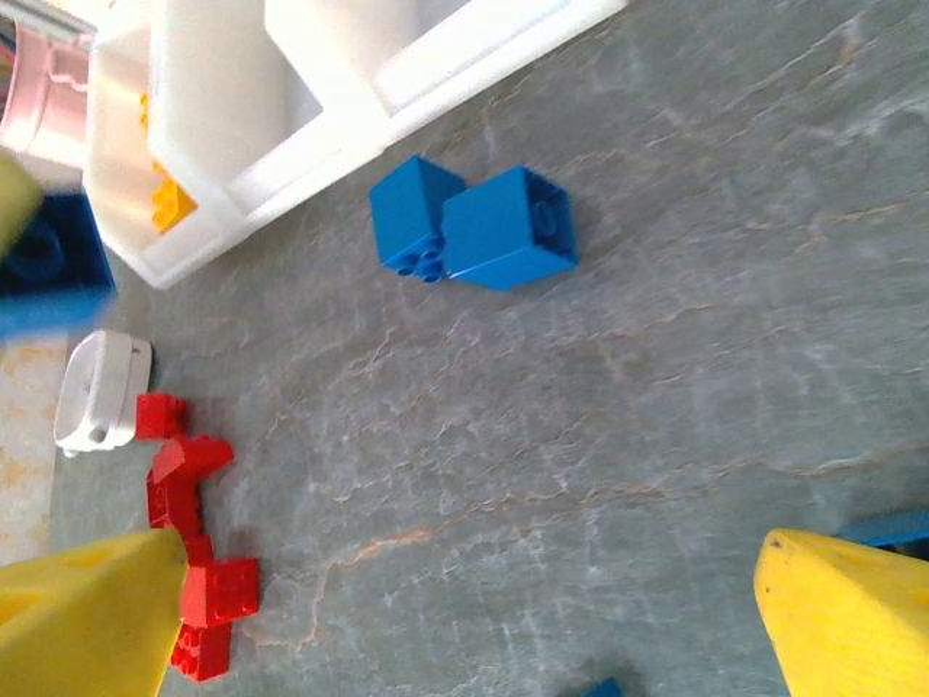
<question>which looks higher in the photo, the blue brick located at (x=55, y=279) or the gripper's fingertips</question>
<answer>the blue brick located at (x=55, y=279)</answer>
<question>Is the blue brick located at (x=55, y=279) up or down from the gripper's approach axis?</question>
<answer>up</answer>
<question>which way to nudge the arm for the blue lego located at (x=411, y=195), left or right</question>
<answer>left</answer>
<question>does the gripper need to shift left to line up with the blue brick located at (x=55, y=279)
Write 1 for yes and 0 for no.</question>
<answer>1</answer>
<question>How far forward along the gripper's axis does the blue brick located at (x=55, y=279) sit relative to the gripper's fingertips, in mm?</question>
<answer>70mm</answer>
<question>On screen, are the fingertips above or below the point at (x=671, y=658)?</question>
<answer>above</answer>
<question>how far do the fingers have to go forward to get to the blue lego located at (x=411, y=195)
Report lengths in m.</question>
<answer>0.170m</answer>
